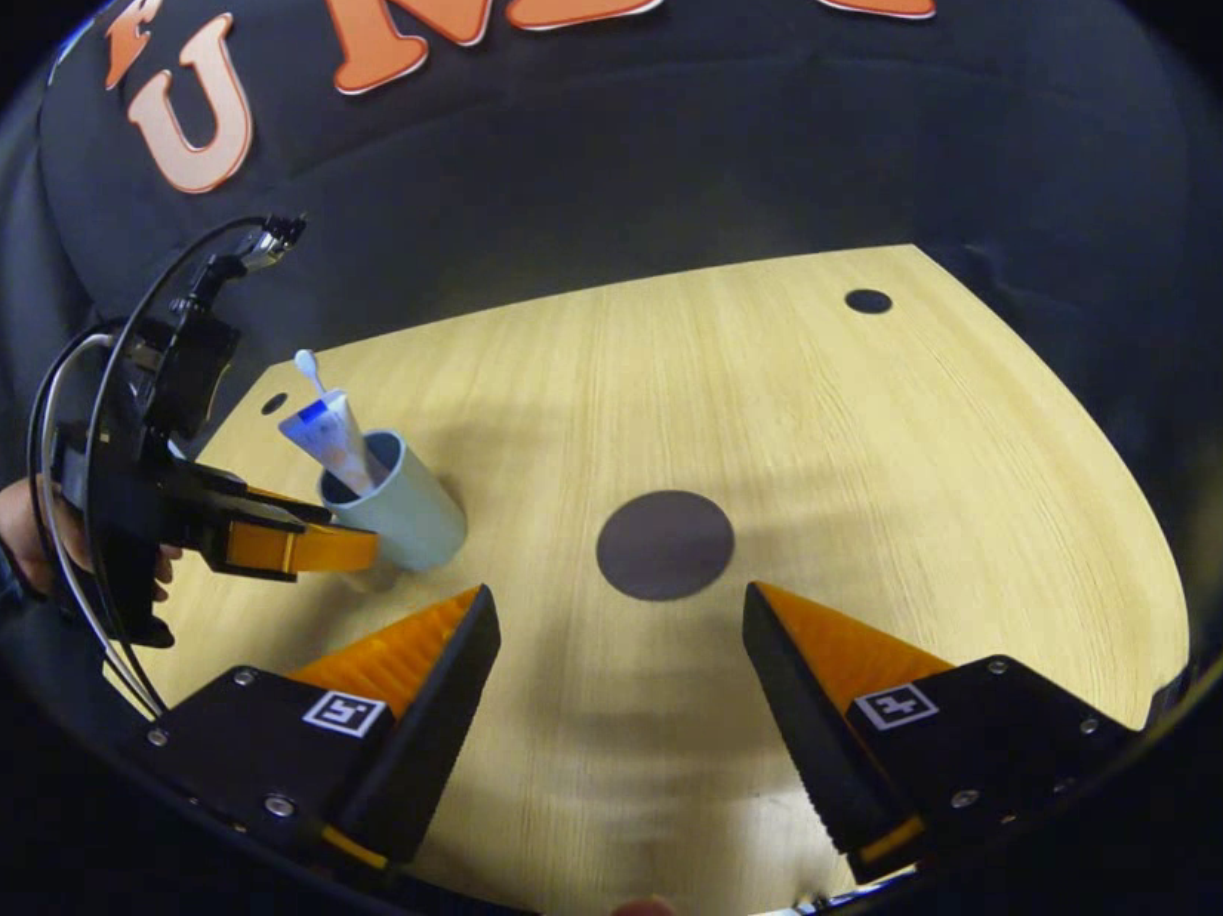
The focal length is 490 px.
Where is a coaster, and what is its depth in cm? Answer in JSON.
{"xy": [664, 543], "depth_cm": 30.0}
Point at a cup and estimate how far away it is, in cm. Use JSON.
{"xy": [406, 511], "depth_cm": 30.0}
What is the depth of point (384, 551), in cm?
31.4
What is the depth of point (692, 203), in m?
0.50
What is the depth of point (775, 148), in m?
0.42
